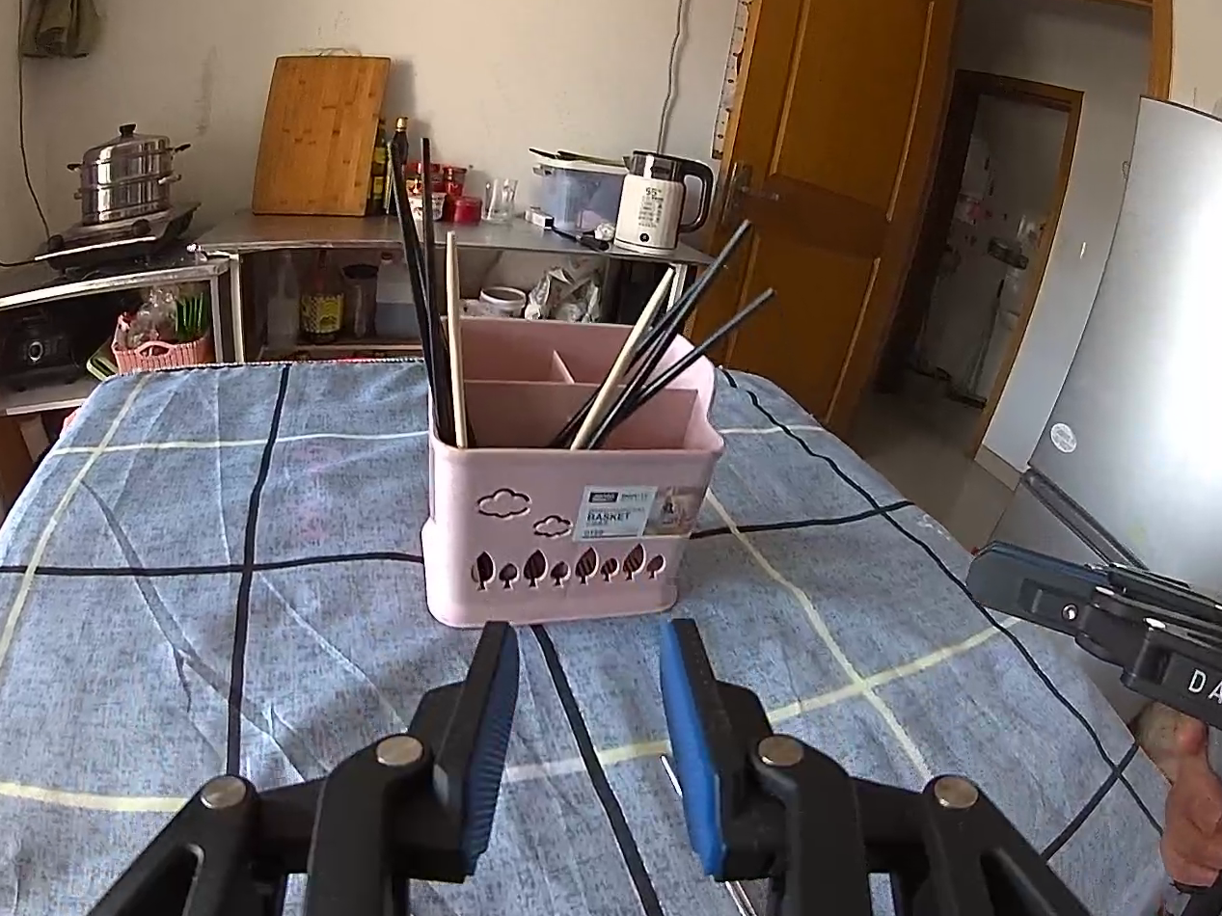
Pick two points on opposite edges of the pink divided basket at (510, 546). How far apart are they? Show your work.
True size: about 16.8 cm
Opposite edges: (564, 619), (582, 324)
Apparent size = sqrt((582 - 564)^2 + (619 - 324)^2) = 296 px
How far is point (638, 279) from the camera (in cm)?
161.2
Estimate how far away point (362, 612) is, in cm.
29.8
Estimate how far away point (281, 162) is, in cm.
117.4
